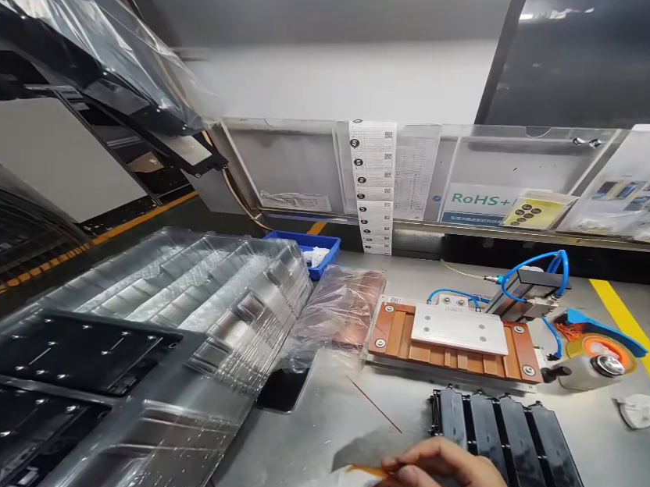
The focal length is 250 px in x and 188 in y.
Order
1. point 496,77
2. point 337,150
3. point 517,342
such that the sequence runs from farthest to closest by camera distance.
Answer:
point 337,150, point 517,342, point 496,77

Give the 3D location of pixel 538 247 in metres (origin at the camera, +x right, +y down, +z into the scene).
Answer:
(0.889, 0.020, 0.872)

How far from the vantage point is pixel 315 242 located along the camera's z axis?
786 millimetres

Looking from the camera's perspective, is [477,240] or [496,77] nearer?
[496,77]

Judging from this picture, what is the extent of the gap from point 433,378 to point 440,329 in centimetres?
14.8

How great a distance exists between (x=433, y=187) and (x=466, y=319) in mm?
384

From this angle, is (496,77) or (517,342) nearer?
(496,77)

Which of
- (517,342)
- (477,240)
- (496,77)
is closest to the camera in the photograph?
(496,77)

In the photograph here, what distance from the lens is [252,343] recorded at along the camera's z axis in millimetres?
444

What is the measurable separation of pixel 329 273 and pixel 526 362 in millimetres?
497

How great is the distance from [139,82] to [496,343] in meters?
0.76

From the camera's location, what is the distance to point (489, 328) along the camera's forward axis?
41.1cm

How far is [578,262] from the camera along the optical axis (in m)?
1.19

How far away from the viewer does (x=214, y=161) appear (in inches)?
23.65

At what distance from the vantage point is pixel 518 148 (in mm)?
397

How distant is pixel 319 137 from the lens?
54.1cm

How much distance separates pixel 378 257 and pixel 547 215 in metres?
0.51

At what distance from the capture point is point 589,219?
17.23 inches

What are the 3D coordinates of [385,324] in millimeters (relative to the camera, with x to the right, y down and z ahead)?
(124, 217, 485)

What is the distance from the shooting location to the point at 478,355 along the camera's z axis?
0.40 meters

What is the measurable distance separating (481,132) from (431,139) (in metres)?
0.09

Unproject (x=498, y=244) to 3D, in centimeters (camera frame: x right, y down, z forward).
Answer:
(71.3, 0.7, 89.4)
